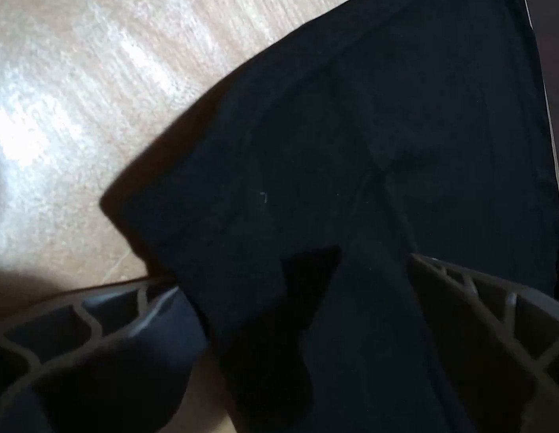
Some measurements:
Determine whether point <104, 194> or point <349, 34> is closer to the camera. point <104, 194>
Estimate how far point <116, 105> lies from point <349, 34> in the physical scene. 10.3 cm
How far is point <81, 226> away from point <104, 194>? 0.9 cm
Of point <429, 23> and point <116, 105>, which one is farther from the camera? point <429, 23>
